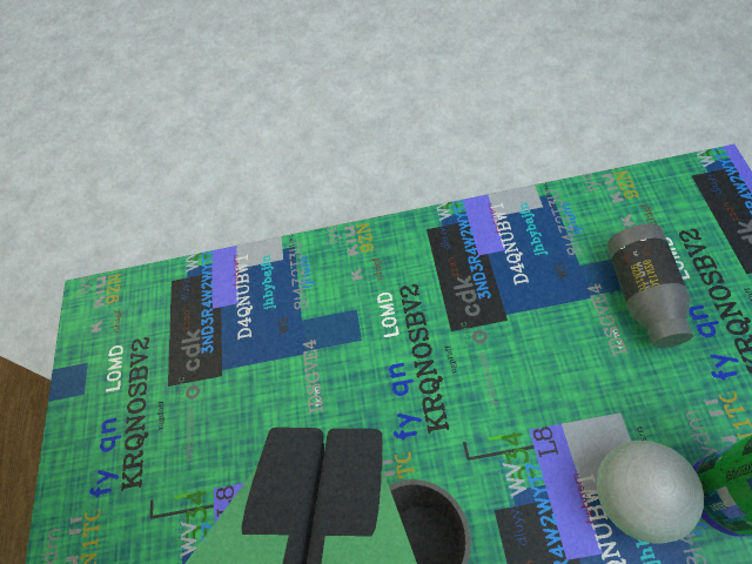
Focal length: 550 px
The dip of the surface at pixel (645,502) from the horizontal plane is 30°.
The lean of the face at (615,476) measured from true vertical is 36°.
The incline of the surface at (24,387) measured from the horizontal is 90°.
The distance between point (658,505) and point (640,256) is 8 inches.
